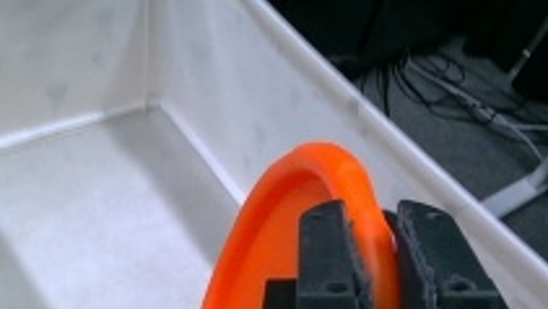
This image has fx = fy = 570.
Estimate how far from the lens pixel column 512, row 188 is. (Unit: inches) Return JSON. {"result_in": 63.4}
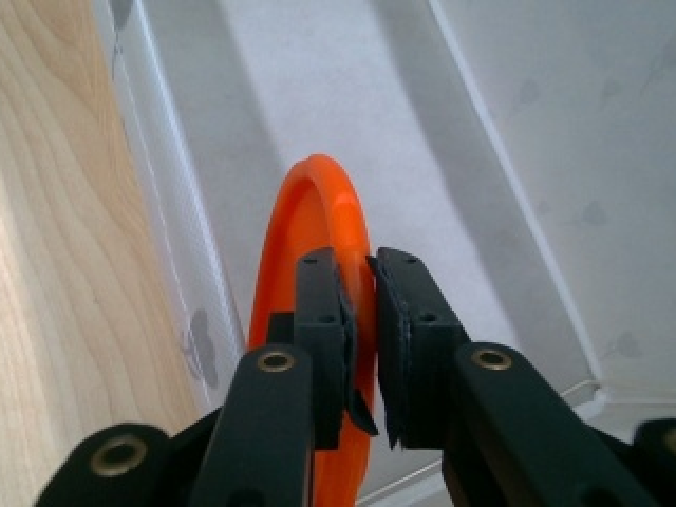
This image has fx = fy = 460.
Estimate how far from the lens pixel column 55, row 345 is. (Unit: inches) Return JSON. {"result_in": 10.0}
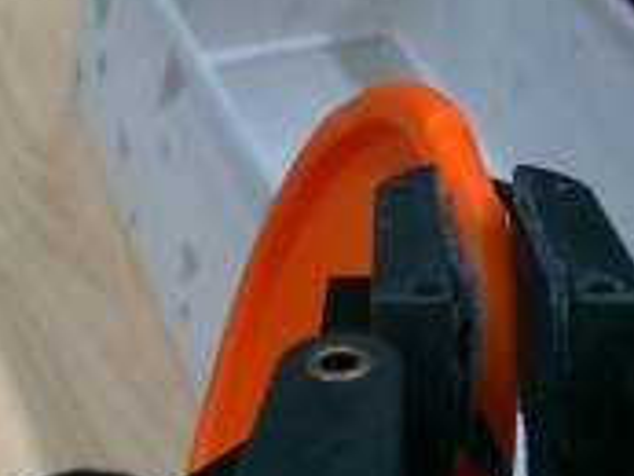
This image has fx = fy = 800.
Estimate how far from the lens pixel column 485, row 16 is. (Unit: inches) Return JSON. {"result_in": 22.0}
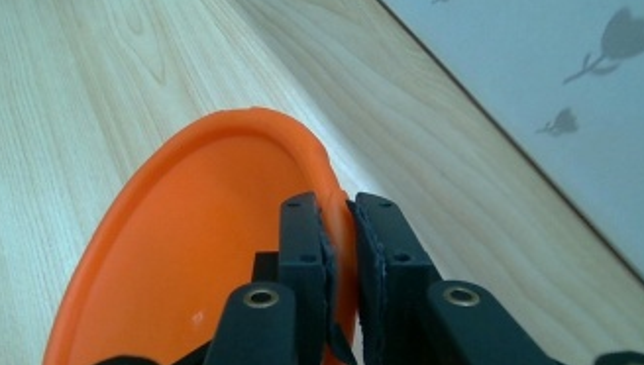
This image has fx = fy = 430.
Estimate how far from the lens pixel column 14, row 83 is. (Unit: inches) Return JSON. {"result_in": 9.7}
